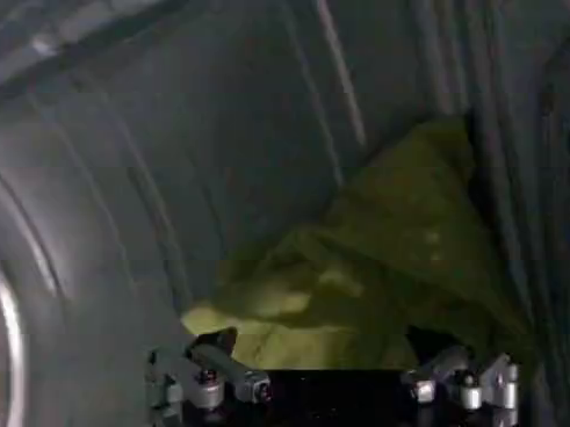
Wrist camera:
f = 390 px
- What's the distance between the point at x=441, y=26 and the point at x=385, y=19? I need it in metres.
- around 0.021 m
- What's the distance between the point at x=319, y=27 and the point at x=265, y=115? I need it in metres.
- around 0.041 m
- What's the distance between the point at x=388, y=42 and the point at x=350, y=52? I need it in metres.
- around 0.015 m
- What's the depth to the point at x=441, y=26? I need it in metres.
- around 0.141 m
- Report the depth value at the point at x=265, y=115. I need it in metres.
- around 0.164 m
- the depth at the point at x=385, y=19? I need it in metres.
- around 0.144 m
